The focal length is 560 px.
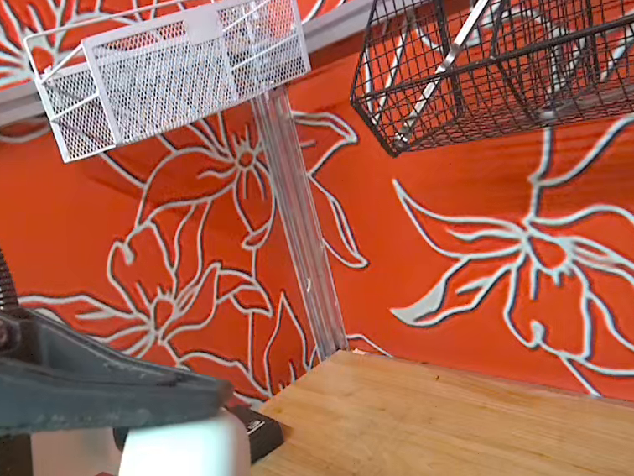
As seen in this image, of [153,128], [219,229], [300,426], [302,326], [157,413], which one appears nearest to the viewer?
[157,413]

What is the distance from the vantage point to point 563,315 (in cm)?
63.7

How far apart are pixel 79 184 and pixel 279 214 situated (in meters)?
0.298

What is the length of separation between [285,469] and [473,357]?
27.1cm

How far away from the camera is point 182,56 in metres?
0.540

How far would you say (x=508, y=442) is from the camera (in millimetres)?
568

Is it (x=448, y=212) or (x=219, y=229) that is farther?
(x=219, y=229)

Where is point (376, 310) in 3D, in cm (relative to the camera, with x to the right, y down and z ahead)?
(7.4, 9.6, 81.1)

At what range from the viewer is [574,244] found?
61.0 cm

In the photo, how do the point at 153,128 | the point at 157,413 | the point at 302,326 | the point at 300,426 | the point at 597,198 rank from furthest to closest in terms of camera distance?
1. the point at 302,326
2. the point at 300,426
3. the point at 597,198
4. the point at 153,128
5. the point at 157,413

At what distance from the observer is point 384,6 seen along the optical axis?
24.90 inches

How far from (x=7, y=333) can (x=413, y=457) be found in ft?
1.656

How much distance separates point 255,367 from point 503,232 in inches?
14.02

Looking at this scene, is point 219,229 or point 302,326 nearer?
point 219,229

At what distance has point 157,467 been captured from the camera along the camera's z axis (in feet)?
0.348

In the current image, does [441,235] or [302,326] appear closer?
[441,235]

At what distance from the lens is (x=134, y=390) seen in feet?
0.374

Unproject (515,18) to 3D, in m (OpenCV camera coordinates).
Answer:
(0.155, -0.164, 0.547)

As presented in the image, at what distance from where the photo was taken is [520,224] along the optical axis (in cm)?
63.9

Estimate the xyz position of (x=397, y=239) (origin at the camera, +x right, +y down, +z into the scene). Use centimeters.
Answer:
(9.2, 0.6, 74.7)

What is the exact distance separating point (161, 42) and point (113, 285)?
268mm

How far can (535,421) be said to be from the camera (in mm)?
592

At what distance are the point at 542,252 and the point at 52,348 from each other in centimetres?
57.0
